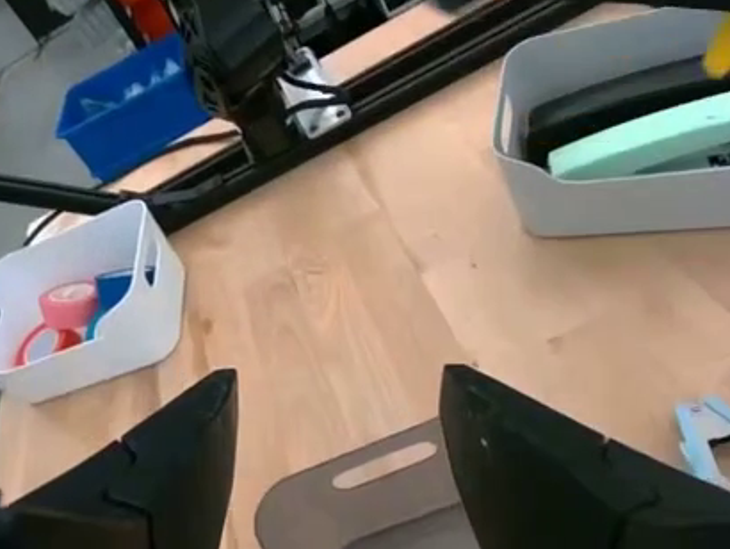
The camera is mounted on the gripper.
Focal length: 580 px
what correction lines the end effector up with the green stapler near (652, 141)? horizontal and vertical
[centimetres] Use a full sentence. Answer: The sideways and vertical offset from the gripper's axis to the green stapler near (652, 141) is 22.4 centimeters right and 1.7 centimeters up.
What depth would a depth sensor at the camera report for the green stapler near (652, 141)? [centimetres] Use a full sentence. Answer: The camera is separated from the green stapler near (652, 141) by 36.2 centimeters.
